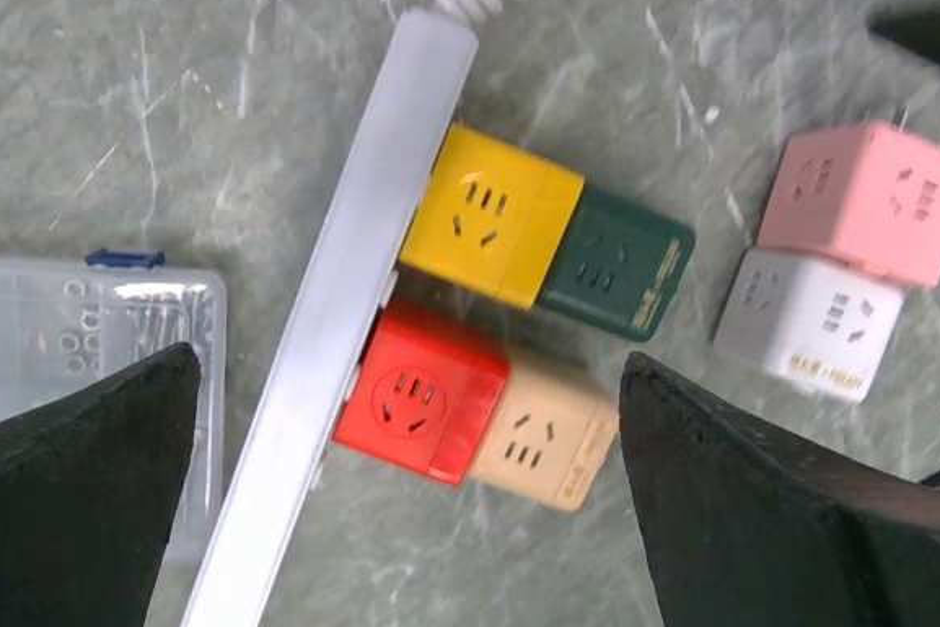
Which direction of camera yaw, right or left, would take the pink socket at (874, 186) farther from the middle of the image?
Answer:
Left
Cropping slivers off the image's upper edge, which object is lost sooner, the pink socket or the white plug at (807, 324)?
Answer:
The pink socket
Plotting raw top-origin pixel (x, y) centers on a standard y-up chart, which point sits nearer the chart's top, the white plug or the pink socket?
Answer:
The white plug
